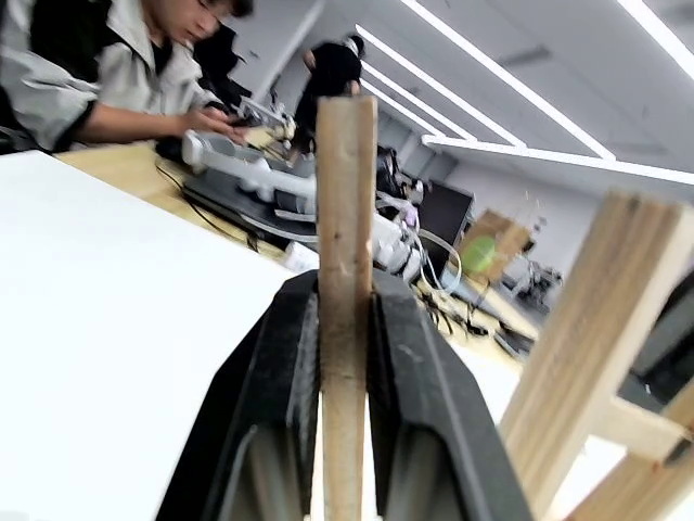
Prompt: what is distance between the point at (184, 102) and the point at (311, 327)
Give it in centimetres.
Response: 104.0 cm

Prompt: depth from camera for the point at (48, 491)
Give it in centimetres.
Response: 13.5 cm

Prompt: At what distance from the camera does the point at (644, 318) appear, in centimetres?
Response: 13.8 cm

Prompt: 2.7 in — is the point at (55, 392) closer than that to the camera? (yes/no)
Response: no

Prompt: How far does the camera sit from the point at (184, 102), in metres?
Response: 0.896 m

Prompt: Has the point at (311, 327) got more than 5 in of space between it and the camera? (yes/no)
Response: no

